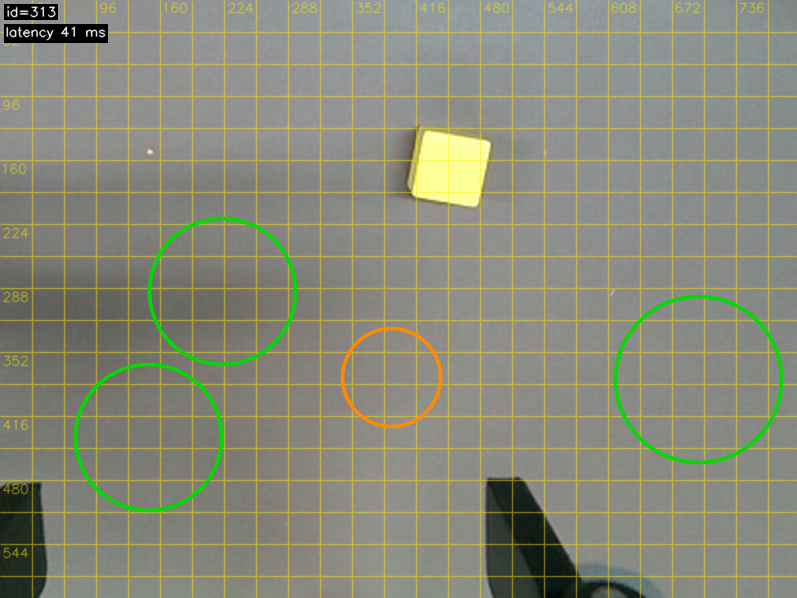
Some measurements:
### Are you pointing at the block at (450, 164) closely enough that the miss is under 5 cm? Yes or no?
no

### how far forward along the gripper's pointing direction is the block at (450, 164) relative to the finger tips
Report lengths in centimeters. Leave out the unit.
39.3

